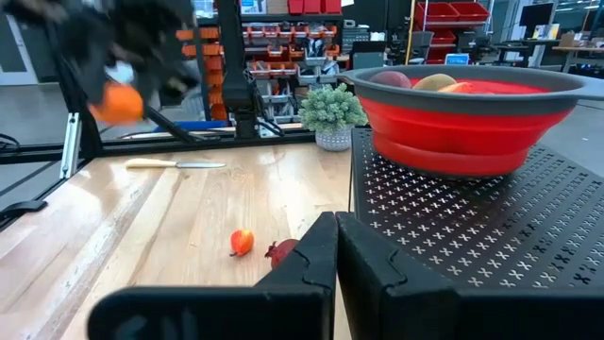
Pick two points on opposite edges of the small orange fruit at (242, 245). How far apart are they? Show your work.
True size ≈ 3.2 cm
Endpoints: (242, 229), (242, 255)
Size in the image = 255 − 229 = 26 px
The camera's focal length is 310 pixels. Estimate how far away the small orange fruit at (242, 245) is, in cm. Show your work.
Distance = focal length × true size ÷ size in the image = 310 × 3.2 ÷ 26 = 38.2 cm
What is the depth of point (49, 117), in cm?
357.6
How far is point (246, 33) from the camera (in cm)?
217.2
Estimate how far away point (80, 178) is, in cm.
60.8
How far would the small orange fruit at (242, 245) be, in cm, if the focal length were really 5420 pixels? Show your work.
Distance = focal length × true size ÷ size in the image = 5420 × 3.2 ÷ 26 = 667.1 cm
